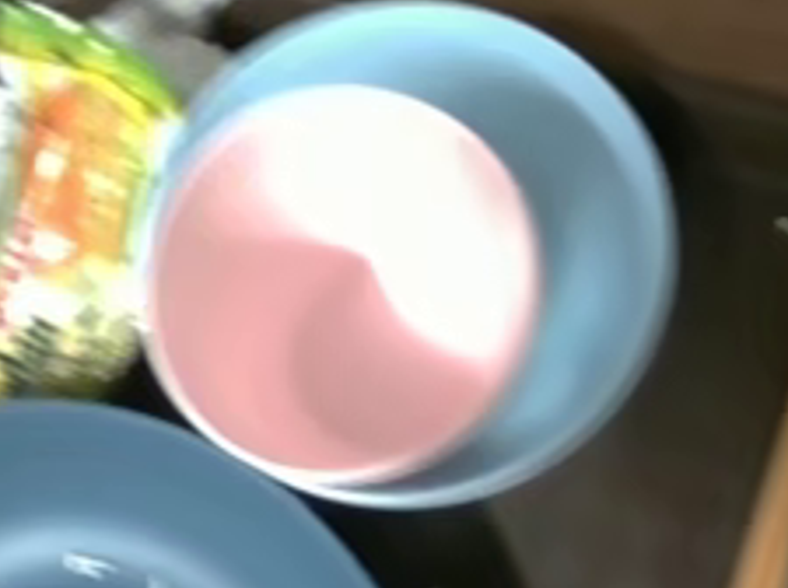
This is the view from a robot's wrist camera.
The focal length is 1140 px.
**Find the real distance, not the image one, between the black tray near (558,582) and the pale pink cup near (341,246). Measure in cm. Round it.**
11 centimetres or so.

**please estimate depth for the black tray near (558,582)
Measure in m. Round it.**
0.28 metres, roughly.

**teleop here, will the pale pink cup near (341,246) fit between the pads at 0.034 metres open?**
no

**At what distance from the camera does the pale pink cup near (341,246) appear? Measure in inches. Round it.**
It's roughly 9 inches from the lens.

